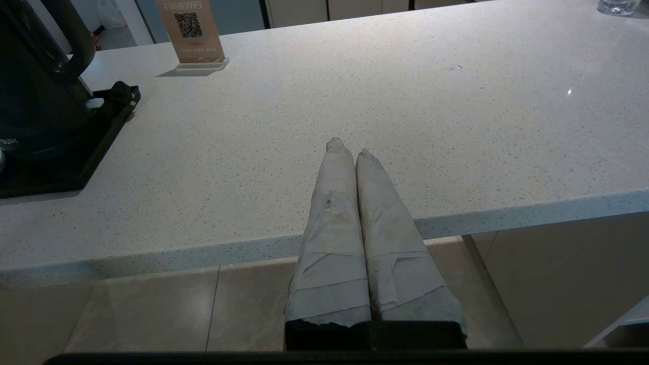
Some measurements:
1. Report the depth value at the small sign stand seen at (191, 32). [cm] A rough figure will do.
Approx. 59 cm.
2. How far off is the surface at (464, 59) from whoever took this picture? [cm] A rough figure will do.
Approx. 53 cm.
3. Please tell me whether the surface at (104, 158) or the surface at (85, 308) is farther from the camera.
The surface at (85, 308).
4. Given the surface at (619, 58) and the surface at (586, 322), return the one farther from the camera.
The surface at (586, 322).
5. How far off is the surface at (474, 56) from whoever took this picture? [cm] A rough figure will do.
Approx. 53 cm.
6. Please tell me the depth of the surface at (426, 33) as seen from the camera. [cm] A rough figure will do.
Approx. 61 cm.
